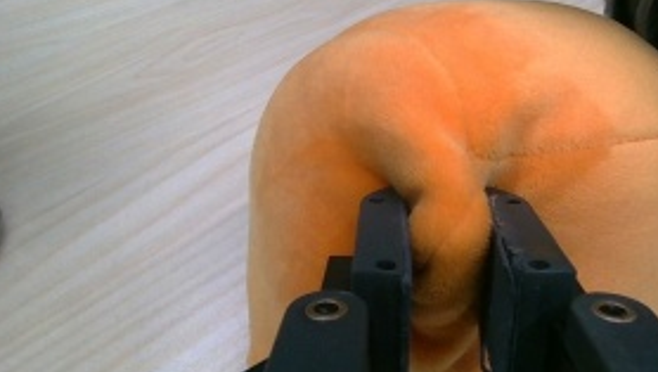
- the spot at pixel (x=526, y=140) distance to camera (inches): 3.8
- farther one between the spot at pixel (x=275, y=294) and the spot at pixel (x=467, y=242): spot at pixel (x=275, y=294)
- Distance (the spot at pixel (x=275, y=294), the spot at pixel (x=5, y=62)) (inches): 9.2
